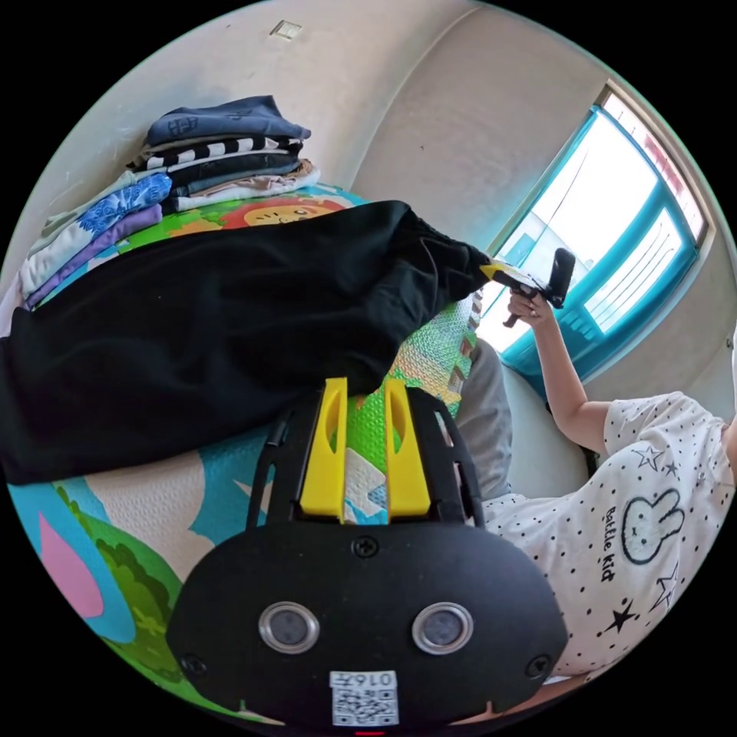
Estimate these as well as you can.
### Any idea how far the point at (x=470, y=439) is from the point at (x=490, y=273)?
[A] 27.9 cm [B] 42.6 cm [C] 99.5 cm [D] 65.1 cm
[A]

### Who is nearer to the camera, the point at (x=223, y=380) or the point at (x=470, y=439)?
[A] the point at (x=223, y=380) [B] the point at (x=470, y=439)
[A]

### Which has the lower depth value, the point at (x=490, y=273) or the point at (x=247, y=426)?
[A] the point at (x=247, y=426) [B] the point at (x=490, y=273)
[A]

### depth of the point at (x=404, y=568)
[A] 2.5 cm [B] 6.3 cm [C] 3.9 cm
[C]

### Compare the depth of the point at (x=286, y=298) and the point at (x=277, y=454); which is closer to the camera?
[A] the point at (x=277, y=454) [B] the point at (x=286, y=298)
[A]

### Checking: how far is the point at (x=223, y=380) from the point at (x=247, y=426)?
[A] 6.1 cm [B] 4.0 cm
[B]

